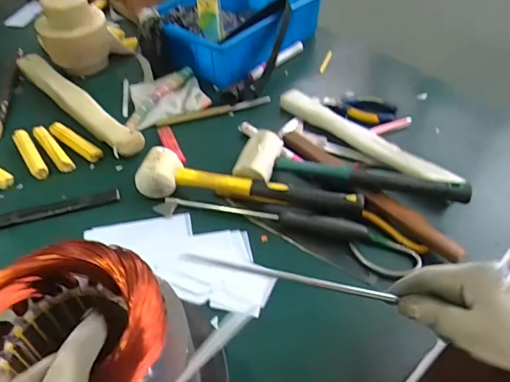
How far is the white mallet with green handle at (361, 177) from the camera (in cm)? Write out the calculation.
Endpoints: (274, 168), (472, 192)
Actual span ≈ 25.5 cm
Span in pixels = √((472 - 274)² + (192 - 168)²) = 199 px
Focal length ≈ 440 px
Depth = focal length × actual span / span in pixels = 440 × 25.5 / 199 = 56.4 cm
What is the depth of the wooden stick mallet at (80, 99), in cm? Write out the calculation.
Endpoints: (25, 55), (138, 153)
Actual span ≈ 24.1 cm
Span in pixels = √((138 - 25)² + (153 - 55)²) = 150 px
Depth = focal length × actual span / span in pixels = 440 × 24.1 / 150 = 70.7 cm
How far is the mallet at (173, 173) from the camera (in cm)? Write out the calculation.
Endpoints: (142, 163), (360, 215)
Actual span ≈ 28.3 cm
Span in pixels = √((360 - 142)² + (215 - 163)²) = 224 px
Depth = focal length × actual span / span in pixels = 440 × 28.3 / 224 = 55.6 cm
